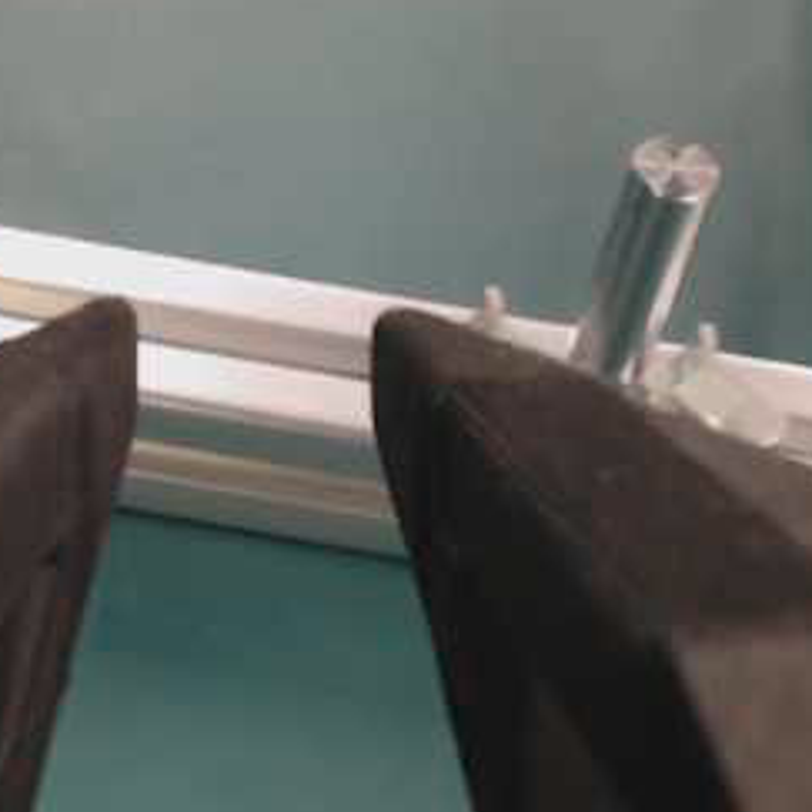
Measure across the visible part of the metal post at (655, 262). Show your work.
Real size ≈ 1.2 cm
Edge pixels: (604, 245), (686, 273)
Size in pixels = √((686 − 604)² + (273 − 245)²) = 87 px
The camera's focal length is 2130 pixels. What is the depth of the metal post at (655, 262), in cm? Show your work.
Depth = focal length × real size / size in pixels = 2130 × 1.2 / 87 = 29.4 cm
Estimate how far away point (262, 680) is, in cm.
32.6
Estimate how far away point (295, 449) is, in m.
0.330
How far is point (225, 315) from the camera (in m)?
0.339
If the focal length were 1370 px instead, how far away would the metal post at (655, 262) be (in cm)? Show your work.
Depth = focal length × real size / size in pixels = 1370 × 1.2 / 87 = 18.9 cm
